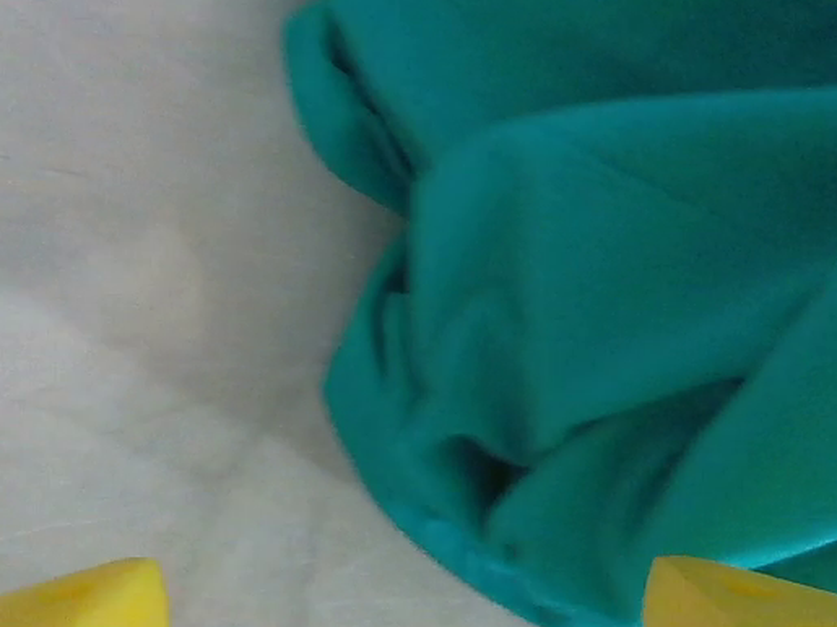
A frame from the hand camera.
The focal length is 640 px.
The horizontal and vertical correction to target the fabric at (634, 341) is five centimetres to the right and one centimetre up.
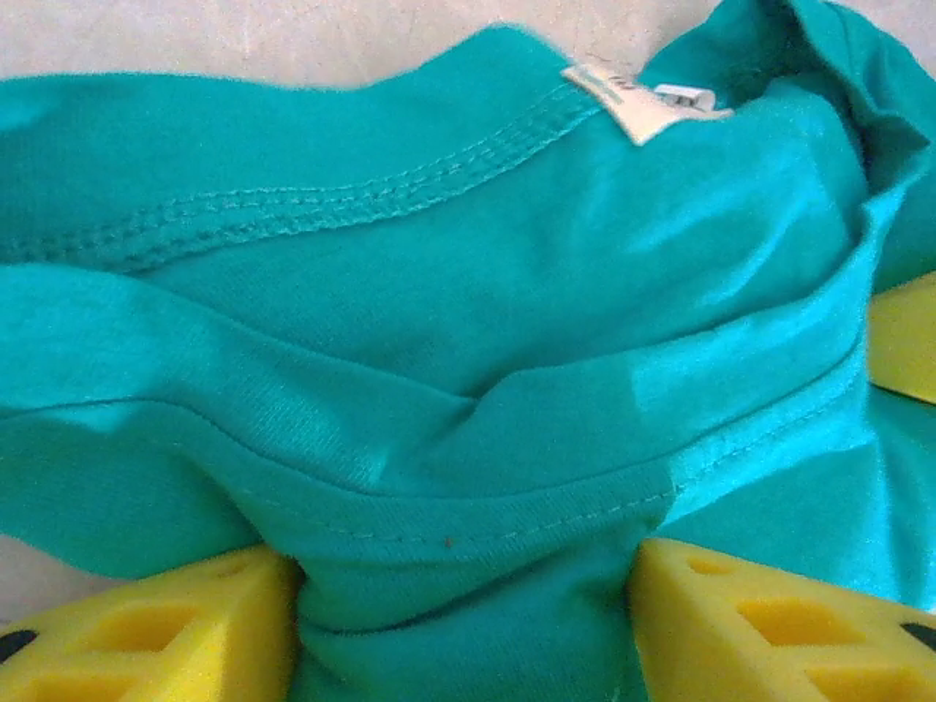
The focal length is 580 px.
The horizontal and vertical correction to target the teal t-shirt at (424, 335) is one centimetre to the left and four centimetres up.
